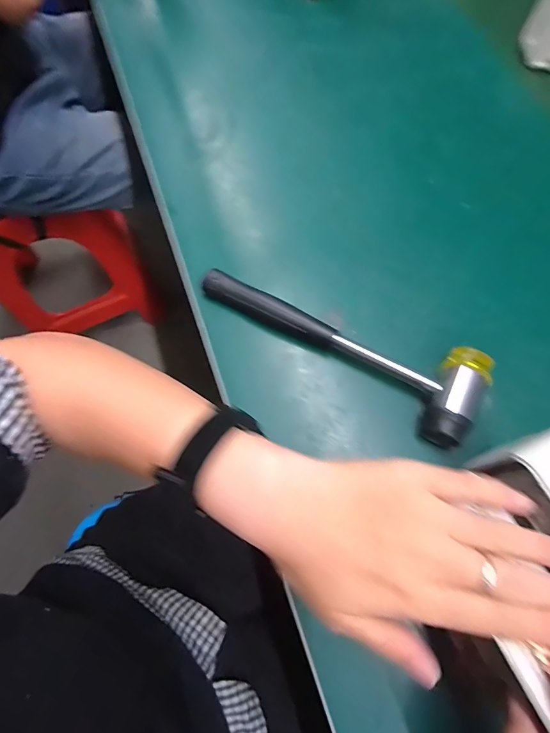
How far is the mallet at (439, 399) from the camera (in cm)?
34.2
